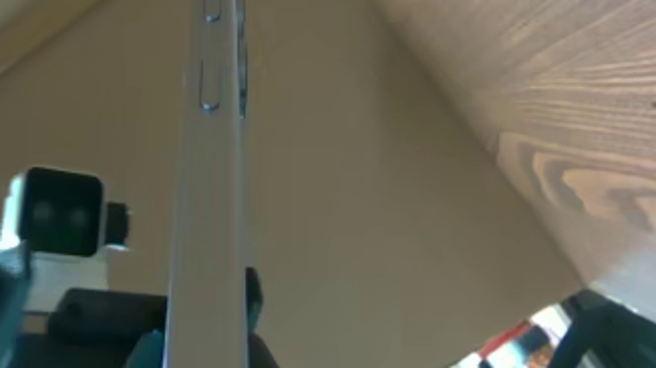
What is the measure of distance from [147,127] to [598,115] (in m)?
0.556

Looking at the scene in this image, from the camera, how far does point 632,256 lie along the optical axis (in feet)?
2.193

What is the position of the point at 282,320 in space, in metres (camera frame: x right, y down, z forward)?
(-0.064, 0.182, 0.895)

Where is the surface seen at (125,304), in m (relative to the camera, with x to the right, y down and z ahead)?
(-0.092, 0.055, 0.292)

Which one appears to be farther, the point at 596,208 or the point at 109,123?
the point at 109,123

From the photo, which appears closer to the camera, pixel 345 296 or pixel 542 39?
pixel 542 39

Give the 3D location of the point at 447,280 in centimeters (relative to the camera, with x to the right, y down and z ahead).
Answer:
(14.7, 12.2, 89.6)

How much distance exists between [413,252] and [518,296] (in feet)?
0.452

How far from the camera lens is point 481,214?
895 millimetres

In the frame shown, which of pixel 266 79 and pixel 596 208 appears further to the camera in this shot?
pixel 266 79

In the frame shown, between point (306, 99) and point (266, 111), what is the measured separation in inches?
2.22

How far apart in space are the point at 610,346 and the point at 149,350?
6.060 feet

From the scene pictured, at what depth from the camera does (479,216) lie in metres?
0.895

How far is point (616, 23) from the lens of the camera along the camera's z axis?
1.292 feet

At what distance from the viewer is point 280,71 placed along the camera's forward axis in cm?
88.1

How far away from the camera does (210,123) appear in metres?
0.094

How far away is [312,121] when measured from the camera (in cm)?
88.5

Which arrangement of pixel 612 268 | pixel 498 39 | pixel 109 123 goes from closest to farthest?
pixel 498 39
pixel 612 268
pixel 109 123

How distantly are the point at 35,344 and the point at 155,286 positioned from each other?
59.7cm

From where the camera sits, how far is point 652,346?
1.728m

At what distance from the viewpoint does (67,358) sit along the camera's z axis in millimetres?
267

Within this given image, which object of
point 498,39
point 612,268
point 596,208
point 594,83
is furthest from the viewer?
point 612,268

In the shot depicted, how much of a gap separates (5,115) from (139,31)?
0.772 ft
